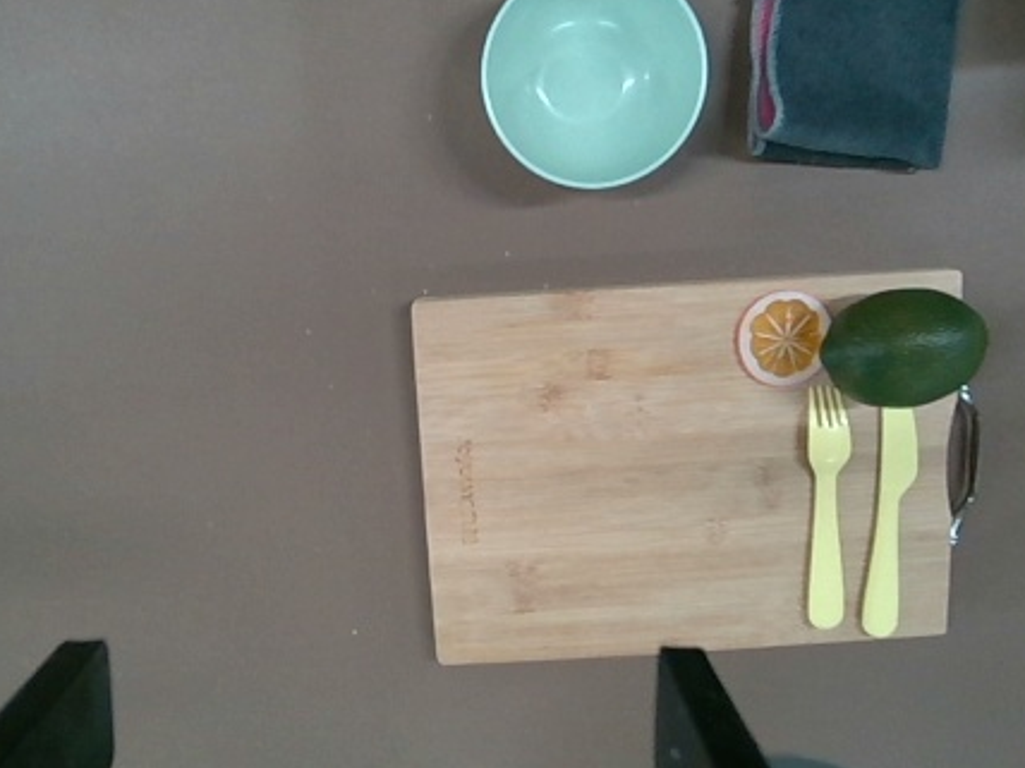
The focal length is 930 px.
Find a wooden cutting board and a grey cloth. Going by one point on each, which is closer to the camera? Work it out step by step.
Wooden cutting board: at (640, 472), depth ≈ 57.2 cm
Grey cloth: at (856, 37), depth ≈ 51.7 cm
Depths: 51.7 < 57.2
Closer: grey cloth
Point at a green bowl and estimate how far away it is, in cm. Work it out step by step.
Pixel: (592, 72)
Edge pixels: (482, 71), (707, 71)
Apparent size = 707 − 482 = 225 px
True size ≈ 12.0 cm
Depth = focal length × true size / apparent size = 930 × 12.0 / 225 = 49.6 cm
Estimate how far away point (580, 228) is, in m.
0.559
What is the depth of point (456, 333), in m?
0.559
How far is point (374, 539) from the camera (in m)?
0.595
